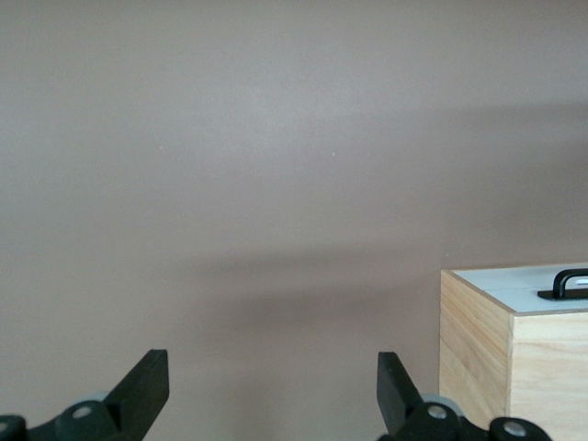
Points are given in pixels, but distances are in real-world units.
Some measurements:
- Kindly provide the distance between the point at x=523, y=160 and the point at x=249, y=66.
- Roughly 46.4 centimeters.
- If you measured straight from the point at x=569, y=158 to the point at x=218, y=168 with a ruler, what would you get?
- About 57.1 centimeters apart.
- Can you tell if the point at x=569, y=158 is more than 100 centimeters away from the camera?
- Nope
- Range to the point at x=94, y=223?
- Estimated at 57.9 centimeters.
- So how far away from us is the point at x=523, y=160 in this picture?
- The camera is 57.6 centimeters from the point at x=523, y=160.
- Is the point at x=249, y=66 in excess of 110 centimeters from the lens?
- Nope
